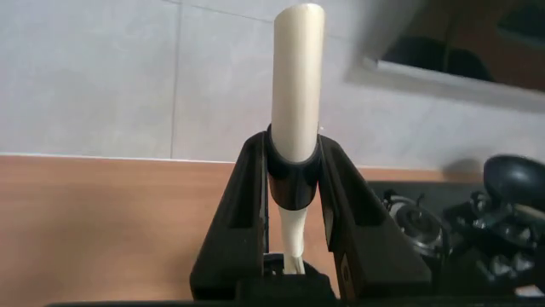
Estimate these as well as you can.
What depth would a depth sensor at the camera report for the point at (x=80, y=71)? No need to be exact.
0.57m
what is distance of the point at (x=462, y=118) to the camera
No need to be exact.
1.00m
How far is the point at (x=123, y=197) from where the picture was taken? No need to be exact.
0.61m
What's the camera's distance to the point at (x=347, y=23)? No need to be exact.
0.66m
